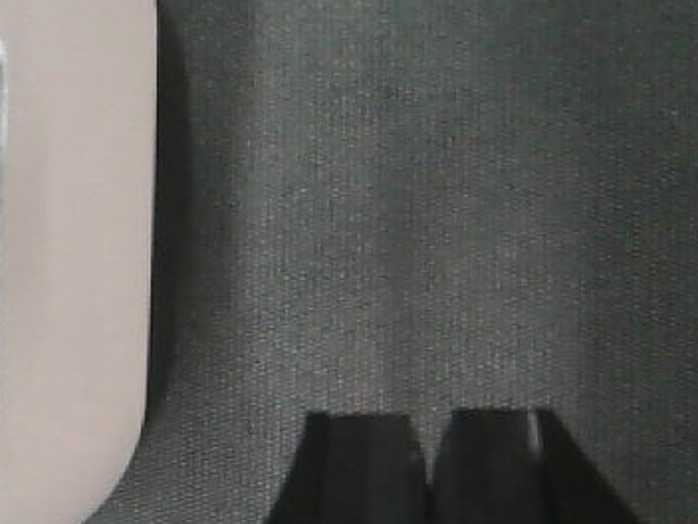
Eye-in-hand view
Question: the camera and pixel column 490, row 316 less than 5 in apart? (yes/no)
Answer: No

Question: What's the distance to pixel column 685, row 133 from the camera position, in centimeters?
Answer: 26.6 cm

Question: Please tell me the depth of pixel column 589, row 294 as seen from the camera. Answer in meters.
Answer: 0.274 m

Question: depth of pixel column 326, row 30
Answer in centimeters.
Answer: 28.6 cm

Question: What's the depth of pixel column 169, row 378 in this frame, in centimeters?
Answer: 30.3 cm

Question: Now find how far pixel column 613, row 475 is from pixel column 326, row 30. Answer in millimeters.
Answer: 149 mm

